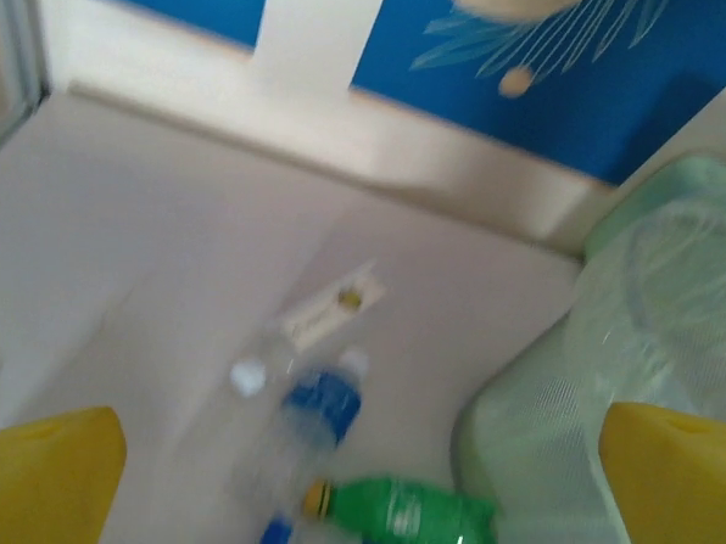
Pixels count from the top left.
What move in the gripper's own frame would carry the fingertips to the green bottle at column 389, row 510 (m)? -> 0.027 metres to the right, 0.284 metres down, 0.187 metres forward
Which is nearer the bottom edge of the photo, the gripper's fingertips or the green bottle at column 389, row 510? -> the green bottle at column 389, row 510
